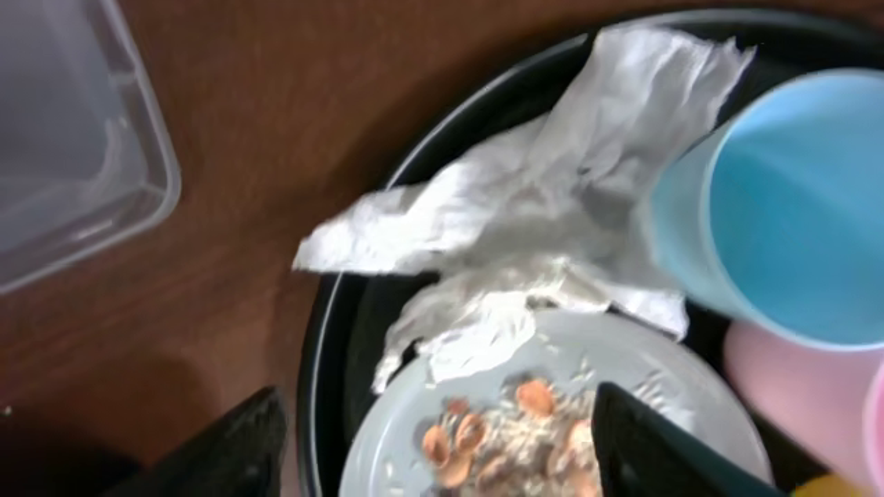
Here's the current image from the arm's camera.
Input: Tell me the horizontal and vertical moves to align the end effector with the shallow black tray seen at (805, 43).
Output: 160 millimeters right, then 68 millimeters up
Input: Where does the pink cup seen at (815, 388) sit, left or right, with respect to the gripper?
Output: Right
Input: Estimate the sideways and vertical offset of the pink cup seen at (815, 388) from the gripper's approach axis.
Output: 123 millimeters right, then 33 millimeters down
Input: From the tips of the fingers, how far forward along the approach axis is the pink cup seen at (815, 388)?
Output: 40 millimeters
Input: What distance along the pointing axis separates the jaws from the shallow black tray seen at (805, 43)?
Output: 145 millimeters
